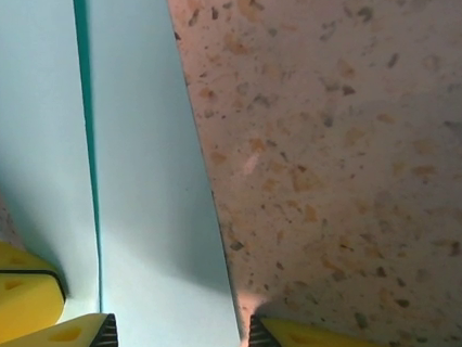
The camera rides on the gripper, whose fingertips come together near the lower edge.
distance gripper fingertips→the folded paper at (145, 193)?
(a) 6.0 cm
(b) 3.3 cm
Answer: b
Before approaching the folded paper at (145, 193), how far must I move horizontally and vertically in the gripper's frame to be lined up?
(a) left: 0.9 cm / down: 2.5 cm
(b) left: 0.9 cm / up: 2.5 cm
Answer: b
